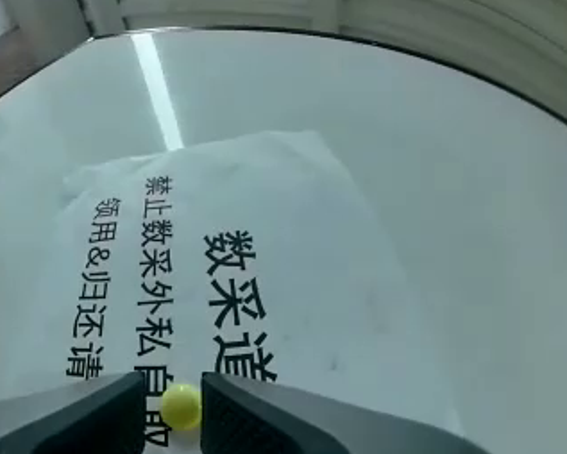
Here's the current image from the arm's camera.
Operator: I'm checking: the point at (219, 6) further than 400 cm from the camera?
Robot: No.
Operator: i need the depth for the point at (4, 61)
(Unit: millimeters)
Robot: Roughly 1985 mm.
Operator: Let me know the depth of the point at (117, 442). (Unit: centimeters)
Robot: Roughly 6.4 cm.
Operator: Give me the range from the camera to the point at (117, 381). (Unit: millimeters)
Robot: Roughly 75 mm.
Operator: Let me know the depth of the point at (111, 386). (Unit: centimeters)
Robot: Roughly 7.1 cm.
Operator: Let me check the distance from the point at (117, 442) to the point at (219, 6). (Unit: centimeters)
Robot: Roughly 247.3 cm.
